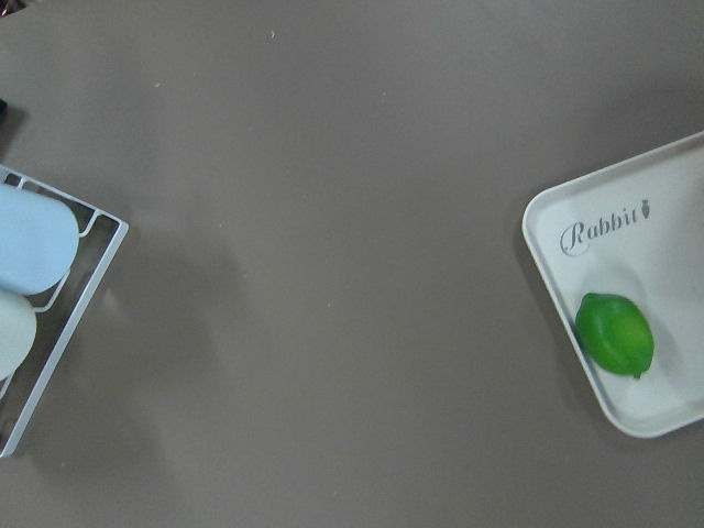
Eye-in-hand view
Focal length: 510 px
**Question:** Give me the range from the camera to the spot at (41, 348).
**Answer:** 42.3 centimetres

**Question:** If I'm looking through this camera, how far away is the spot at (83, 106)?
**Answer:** 44.2 centimetres

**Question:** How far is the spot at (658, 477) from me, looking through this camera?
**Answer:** 39.7 centimetres

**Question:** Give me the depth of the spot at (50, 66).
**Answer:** 44.7 centimetres

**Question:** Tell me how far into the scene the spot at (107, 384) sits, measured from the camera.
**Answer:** 41.8 centimetres

